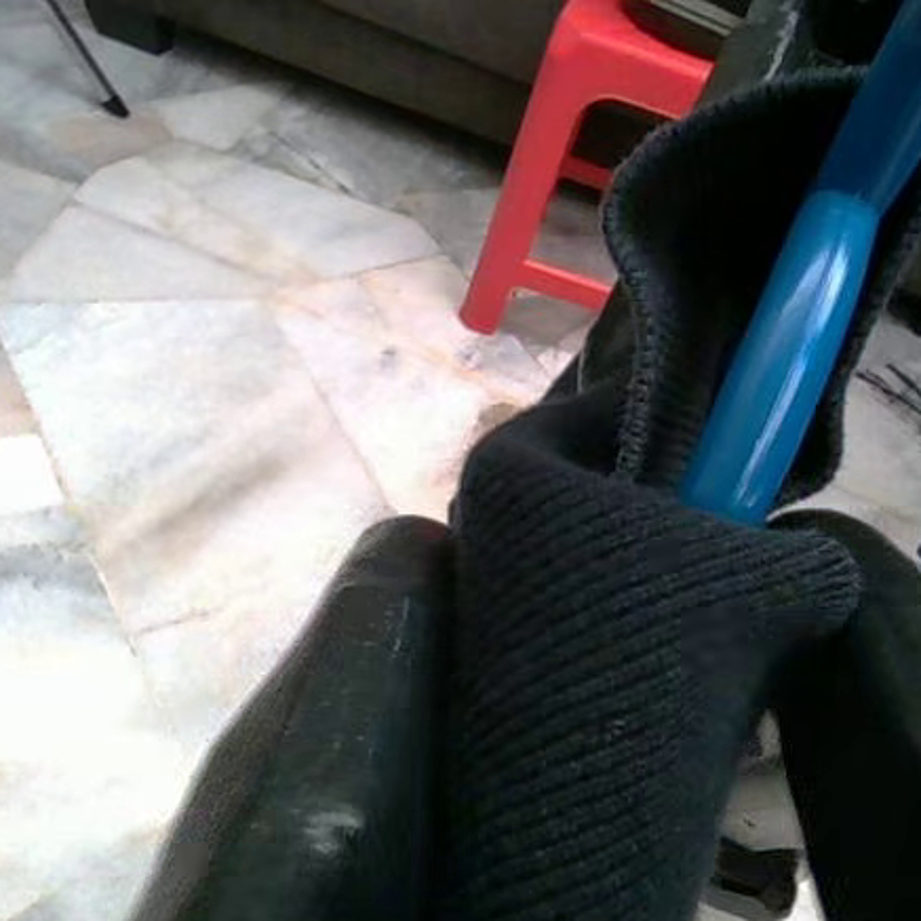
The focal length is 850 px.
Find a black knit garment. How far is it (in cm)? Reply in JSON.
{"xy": [633, 622], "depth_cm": 6.2}
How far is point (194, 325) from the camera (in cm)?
105.8
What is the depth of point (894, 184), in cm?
8.1
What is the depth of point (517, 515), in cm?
6.7
